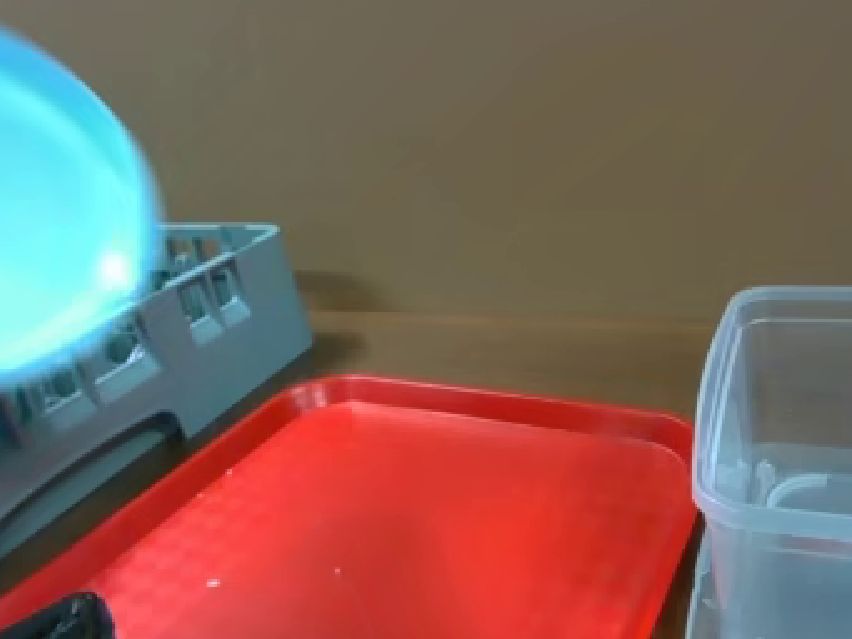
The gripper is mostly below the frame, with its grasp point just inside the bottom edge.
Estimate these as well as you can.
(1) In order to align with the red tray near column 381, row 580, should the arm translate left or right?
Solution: left
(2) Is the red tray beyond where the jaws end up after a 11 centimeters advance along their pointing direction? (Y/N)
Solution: Y
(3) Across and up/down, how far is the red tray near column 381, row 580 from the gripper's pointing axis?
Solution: 6.1 centimeters to the left, then 19.6 centimeters down
